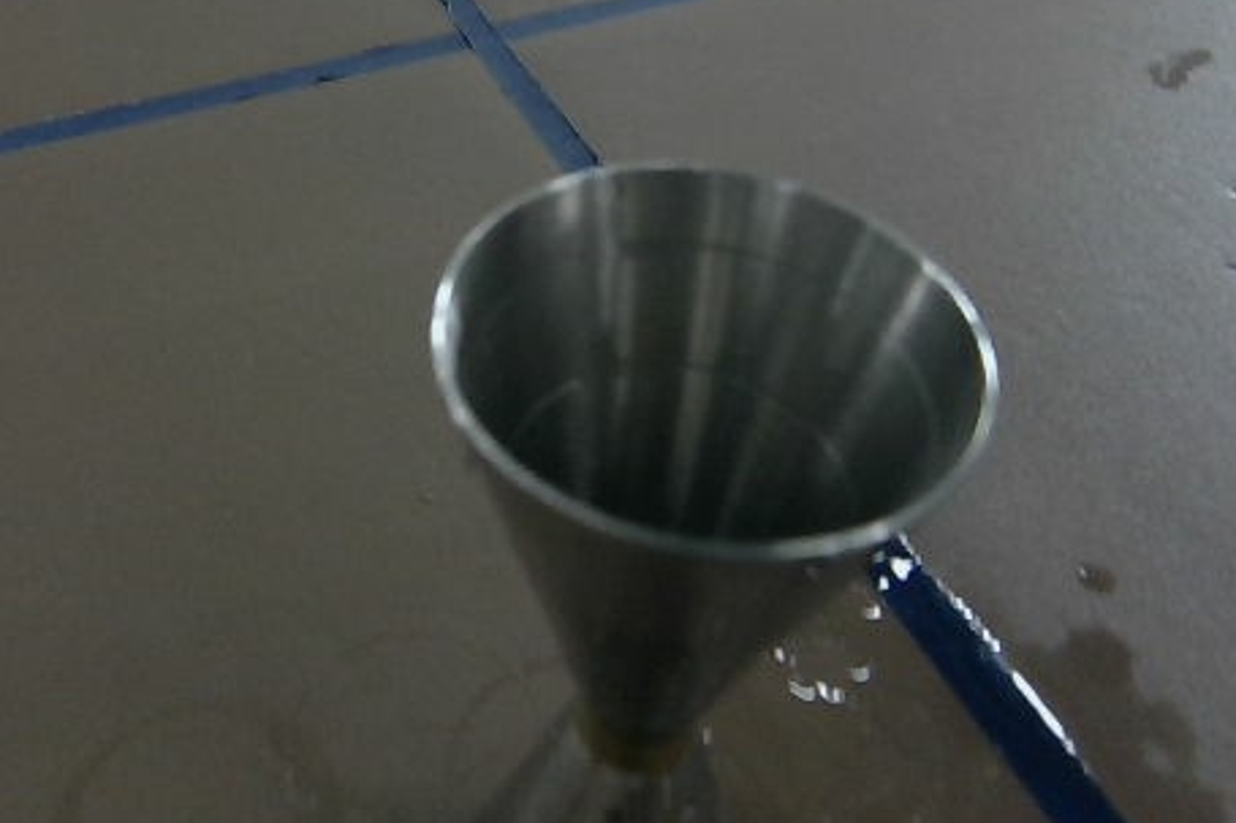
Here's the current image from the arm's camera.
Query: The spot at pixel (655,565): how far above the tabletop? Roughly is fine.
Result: About 97mm
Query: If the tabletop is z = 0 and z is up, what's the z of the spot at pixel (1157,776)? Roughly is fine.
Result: About 0mm
